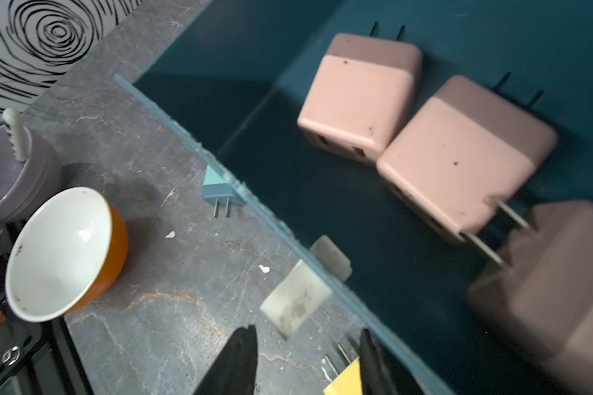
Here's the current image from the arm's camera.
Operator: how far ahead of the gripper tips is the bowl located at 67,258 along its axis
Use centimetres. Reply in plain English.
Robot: Looking down the gripper's axis, the fingertips are behind the bowl located at 67,258 by 18.6 cm.
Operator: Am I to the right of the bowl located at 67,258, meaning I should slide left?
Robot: Yes
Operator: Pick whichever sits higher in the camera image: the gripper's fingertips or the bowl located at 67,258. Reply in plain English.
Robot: In the camera image, the bowl located at 67,258 appears higher than the gripper's fingertips.
